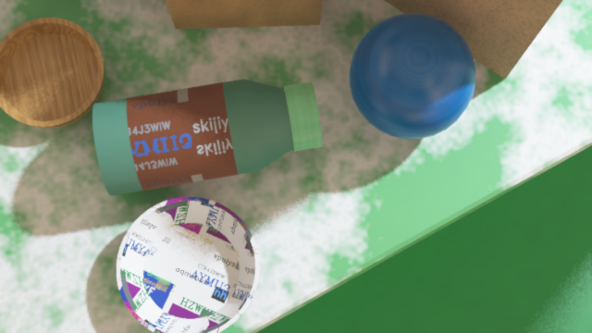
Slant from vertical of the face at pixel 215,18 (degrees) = 0
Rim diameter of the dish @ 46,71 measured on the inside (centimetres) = 5
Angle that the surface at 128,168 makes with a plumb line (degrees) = 47
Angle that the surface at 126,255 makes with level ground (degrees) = 61
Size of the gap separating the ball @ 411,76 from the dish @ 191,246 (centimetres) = 7
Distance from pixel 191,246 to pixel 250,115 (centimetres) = 7
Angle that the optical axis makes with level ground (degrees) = 78
